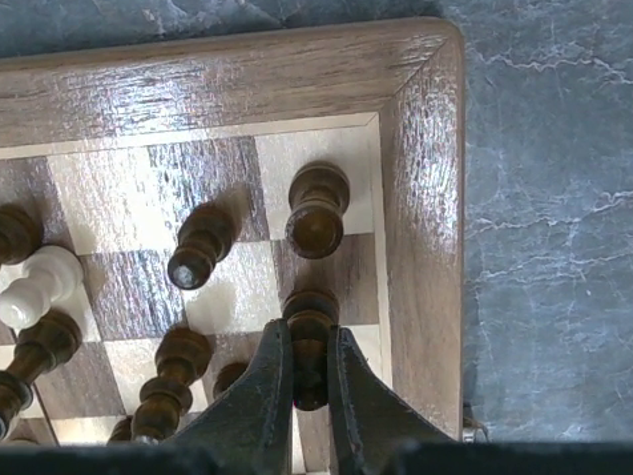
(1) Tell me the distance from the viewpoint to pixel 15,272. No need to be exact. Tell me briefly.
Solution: Measured from the camera, pixel 15,272 is 17 cm away.
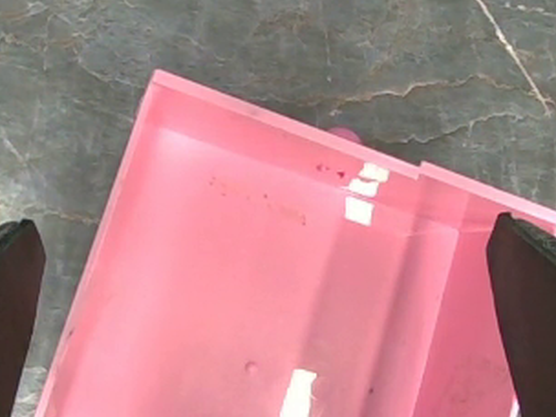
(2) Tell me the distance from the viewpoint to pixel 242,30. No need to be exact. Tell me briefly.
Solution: Measured from the camera, pixel 242,30 is 32 cm away.
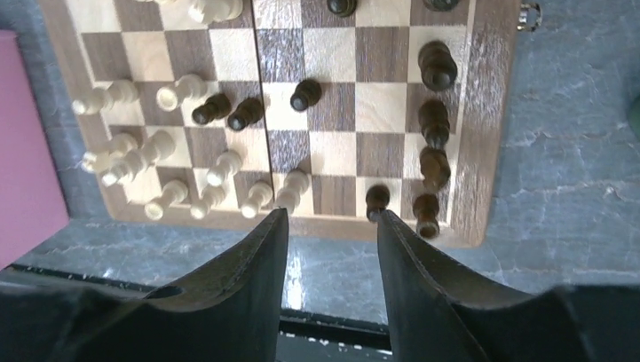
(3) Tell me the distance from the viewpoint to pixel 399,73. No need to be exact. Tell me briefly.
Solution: Measured from the camera, pixel 399,73 is 21 cm away.
